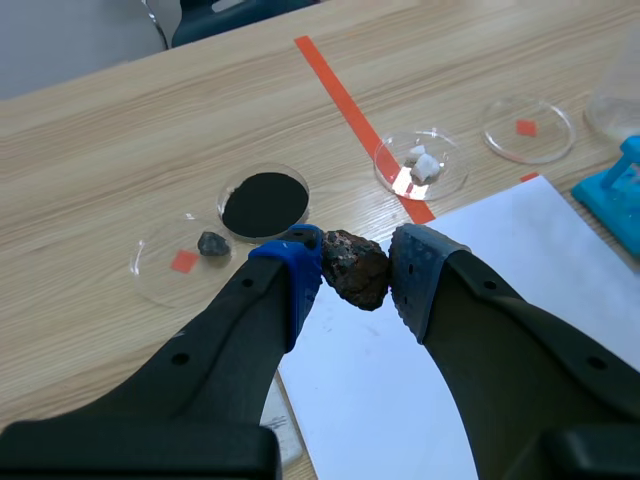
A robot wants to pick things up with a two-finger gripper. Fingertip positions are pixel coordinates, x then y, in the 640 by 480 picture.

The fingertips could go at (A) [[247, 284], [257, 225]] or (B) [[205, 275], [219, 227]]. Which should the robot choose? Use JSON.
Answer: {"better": "B", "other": "misses"}

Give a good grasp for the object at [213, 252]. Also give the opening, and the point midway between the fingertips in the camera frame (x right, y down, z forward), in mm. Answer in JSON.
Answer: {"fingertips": [[211, 270], [219, 231]], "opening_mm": 41, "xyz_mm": [-97, 3, 354]}

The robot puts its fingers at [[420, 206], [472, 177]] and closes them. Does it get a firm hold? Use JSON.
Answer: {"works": false, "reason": "misses"}

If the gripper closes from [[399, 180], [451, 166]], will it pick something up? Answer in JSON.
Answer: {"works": true}

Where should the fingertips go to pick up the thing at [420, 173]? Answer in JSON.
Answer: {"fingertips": [[402, 177], [438, 156]]}

